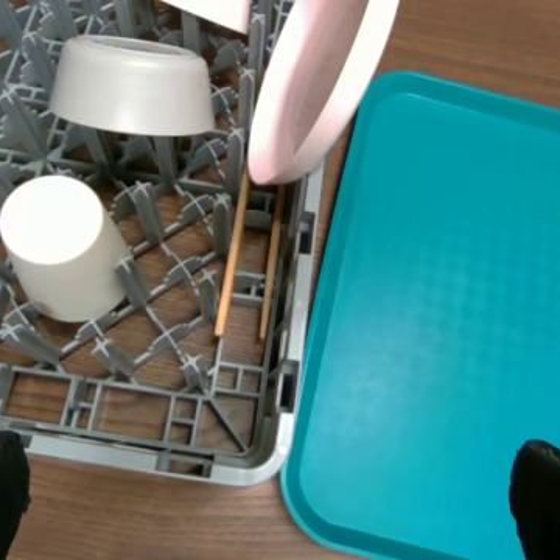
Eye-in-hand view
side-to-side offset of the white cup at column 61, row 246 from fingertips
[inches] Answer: Maybe 4.6 in left.
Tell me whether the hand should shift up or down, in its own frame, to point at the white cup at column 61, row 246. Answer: You'd move down.
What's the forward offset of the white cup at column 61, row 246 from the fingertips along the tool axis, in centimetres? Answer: 18.8 cm or so.
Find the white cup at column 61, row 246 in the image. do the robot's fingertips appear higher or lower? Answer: In the image, the robot's fingertips appear lower than the white cup at column 61, row 246.
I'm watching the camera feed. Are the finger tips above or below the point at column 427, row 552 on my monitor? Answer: The finger tips appear above the point at column 427, row 552 in the photo.
